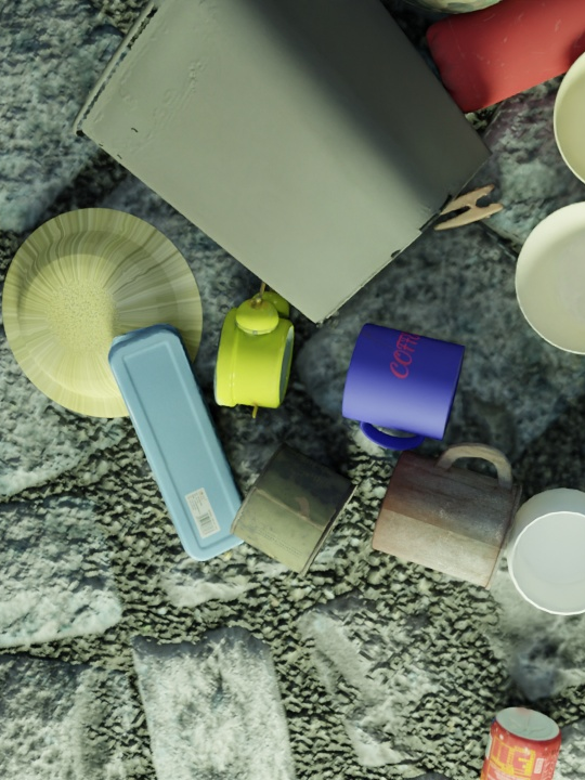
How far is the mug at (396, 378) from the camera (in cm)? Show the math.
Edge pixels: (412, 333), (386, 447)
True size ~ 9.7 cm
Apparent size = sqrt((412 - 386)**2 + (447 - 333)**2) = 117 px
Focal length ~ 990 px
Distance = focal length * true size / apparent size = 990 * 9.7 / 117 = 82.1 cm
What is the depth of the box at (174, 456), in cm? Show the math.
Edge pixels: (137, 329), (222, 553)
True size ~ 20.7 cm
Apparent size = sqrt((222 - 137)**2 + (553 - 329)**2) = 240 px
Distance = focal length * true size / apparent size = 990 * 20.7 / 240 = 85.4 cm
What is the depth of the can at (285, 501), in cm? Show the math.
Edge pixels: (318, 462), (265, 554)
True size ~ 9.0 cm
Apparent size = sqrt((318 - 265)**2 + (554 - 462)**2) = 106 px
Distance = focal length * true size / apparent size = 990 * 9.0 / 106 = 84.1 cm
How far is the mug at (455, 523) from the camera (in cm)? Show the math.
Edge pixels: (472, 443), (429, 568)
True size ~ 10.8 cm
Apparent size = sqrt((472 - 429)**2 + (568 - 443)**2) = 132 px
Distance = focal length * true size / apparent size = 990 * 10.8 / 132 = 81.0 cm
